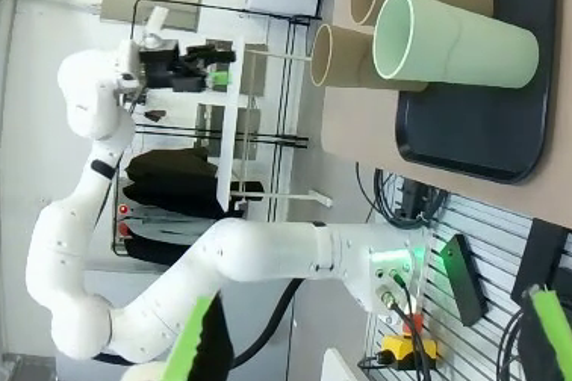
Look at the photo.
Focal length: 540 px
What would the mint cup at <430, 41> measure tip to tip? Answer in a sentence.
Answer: It's about 0.173 m long.
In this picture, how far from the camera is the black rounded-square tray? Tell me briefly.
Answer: Approximately 0.633 m.
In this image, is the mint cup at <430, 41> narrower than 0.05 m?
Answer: Nope
